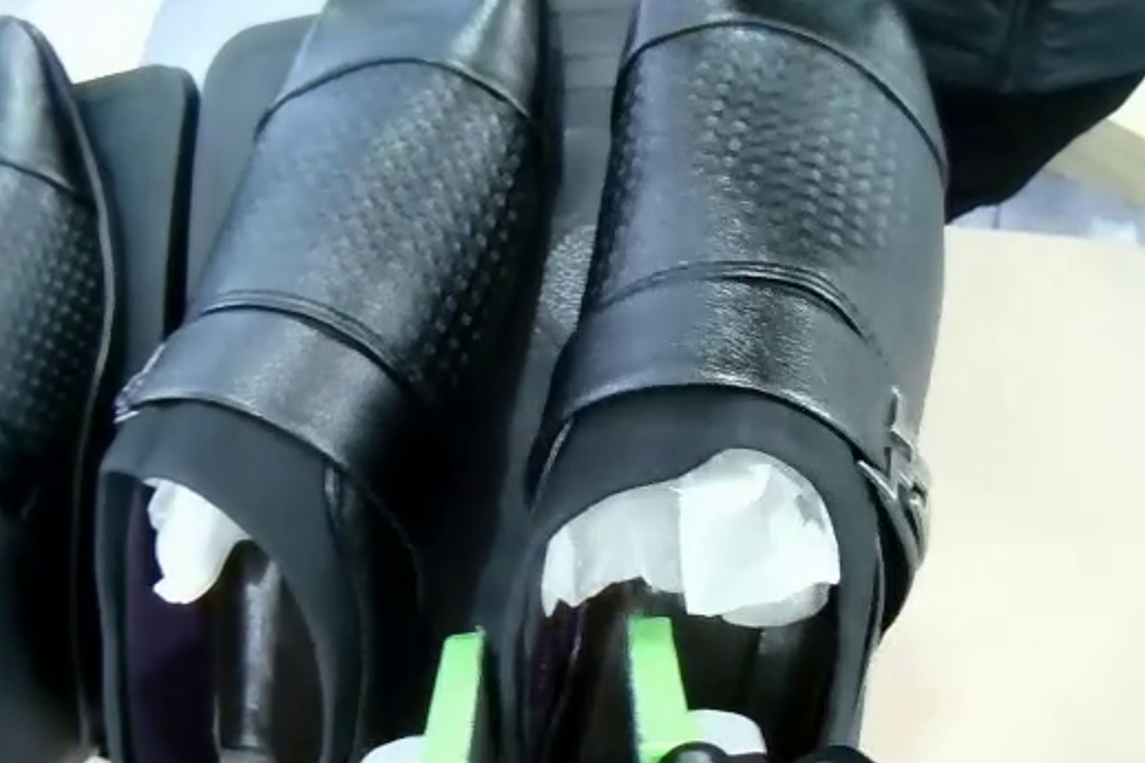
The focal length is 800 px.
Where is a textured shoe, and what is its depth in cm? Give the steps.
Location: (759, 317)
Endpoints: (552, 402), (919, 469)
Apparent size = √((919 - 552)² + (469 - 402)²) = 373 px
Physical size ≈ 7.0 cm
Depth = focal length · physical size / apparent size = 800 · 7.0 / 373 = 15.0 cm
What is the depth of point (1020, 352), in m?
0.289
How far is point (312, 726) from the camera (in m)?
0.199
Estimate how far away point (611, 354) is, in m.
0.142
